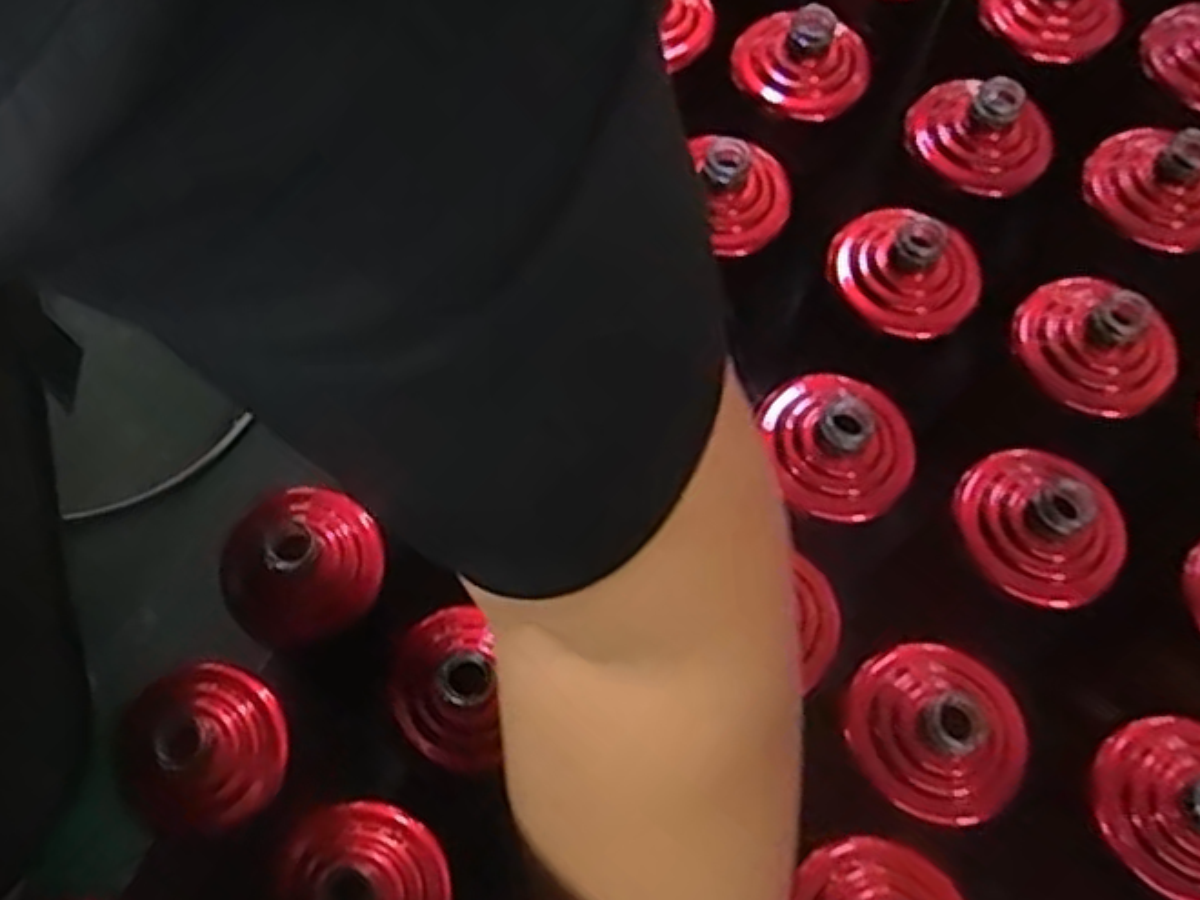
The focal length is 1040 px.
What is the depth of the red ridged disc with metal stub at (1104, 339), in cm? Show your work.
Edges: (1011, 348), (1177, 348)
Real span ≈ 8.6 cm
Span in the image = 1177 − 1011 = 166 px
Distance = focal length × real span ÷ span in the image = 1040 × 8.6 ÷ 166 = 53.9 cm
